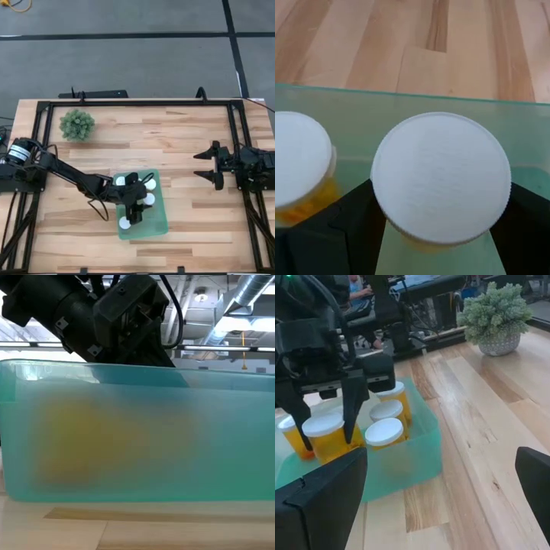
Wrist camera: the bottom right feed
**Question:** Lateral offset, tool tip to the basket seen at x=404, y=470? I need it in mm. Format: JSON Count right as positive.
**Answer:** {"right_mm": -27}

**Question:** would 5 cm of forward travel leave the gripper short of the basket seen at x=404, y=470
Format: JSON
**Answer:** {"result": true}

